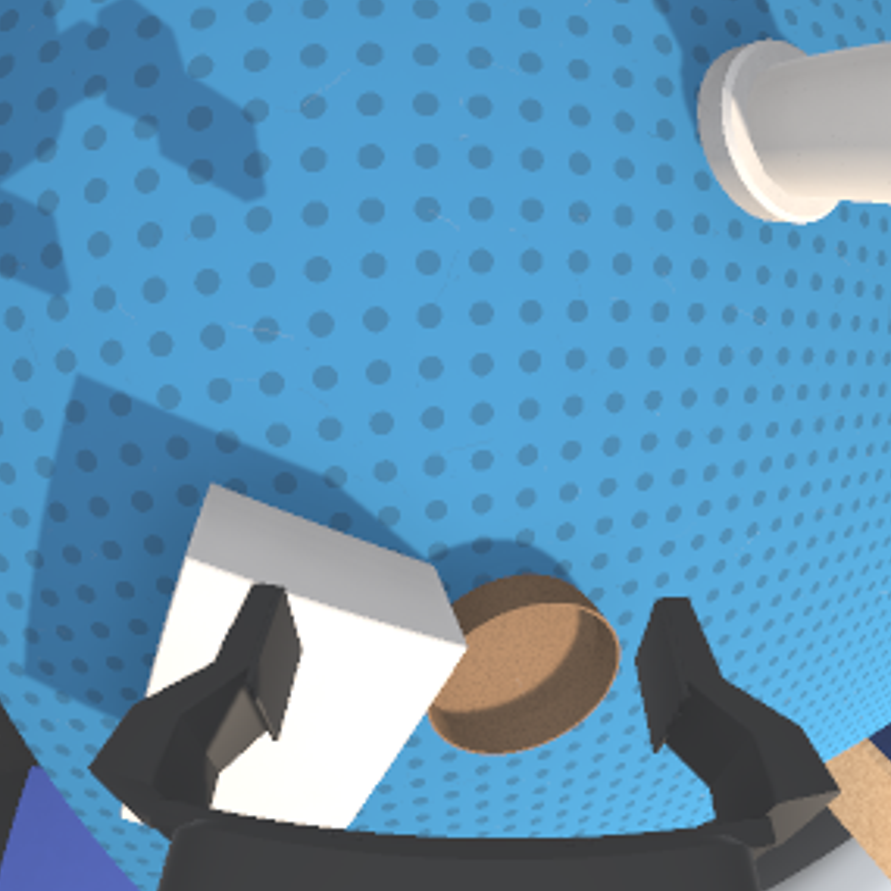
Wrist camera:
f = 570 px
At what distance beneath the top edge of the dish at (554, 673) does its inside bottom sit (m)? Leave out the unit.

0.02

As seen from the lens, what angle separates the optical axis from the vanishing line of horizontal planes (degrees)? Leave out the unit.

66

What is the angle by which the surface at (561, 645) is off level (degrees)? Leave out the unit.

0

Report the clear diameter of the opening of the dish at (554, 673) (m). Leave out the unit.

0.10

